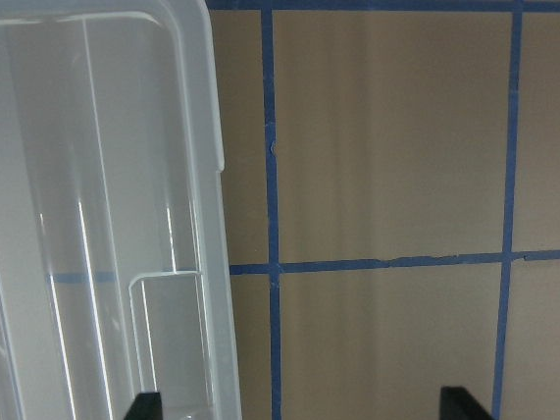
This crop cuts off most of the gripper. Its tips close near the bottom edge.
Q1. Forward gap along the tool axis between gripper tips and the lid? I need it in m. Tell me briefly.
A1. 0.264 metres forward.

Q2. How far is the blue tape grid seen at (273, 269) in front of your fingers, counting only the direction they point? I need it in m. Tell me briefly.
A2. Still 0.280 metres.

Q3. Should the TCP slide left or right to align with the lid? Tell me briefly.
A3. From what I can see, left.

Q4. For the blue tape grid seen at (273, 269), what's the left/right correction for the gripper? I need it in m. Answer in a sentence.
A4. My estimate is 0.005 metres to the left.

